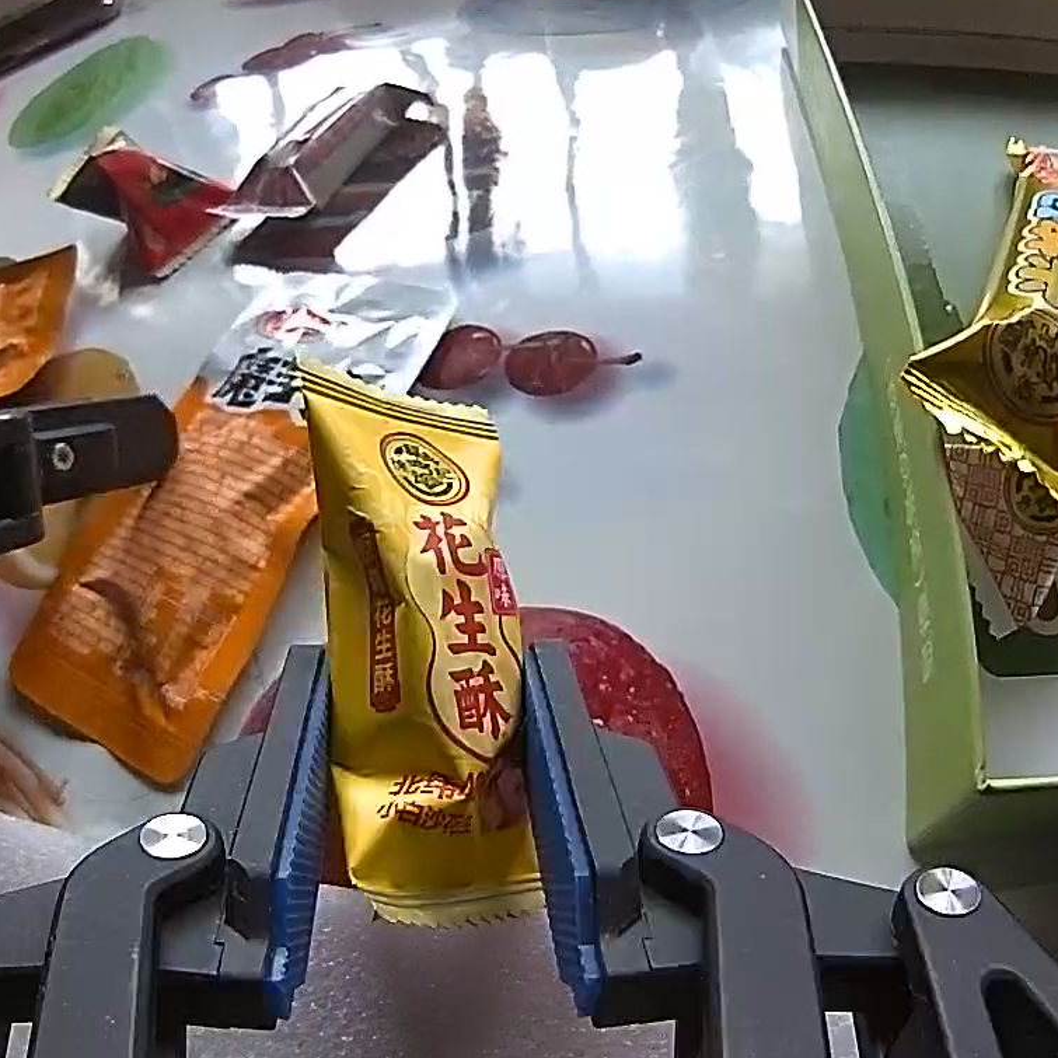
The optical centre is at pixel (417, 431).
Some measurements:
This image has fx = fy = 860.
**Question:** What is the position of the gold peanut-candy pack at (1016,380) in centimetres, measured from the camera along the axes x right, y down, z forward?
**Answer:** (8.7, -0.9, 10.3)

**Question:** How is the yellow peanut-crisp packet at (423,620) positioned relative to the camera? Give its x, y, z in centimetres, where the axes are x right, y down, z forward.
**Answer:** (0.1, 2.1, 10.5)

